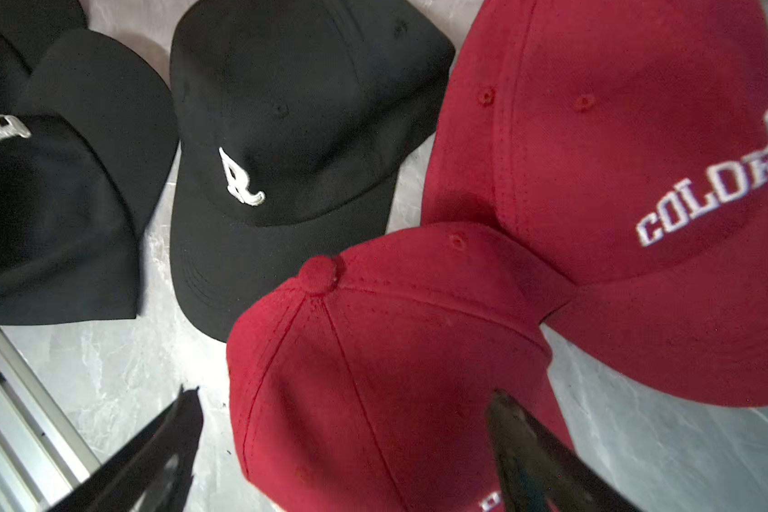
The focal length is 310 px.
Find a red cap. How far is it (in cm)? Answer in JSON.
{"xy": [372, 355], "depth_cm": 11.1}
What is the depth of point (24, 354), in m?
0.27
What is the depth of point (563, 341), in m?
0.19
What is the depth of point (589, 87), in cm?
12.6
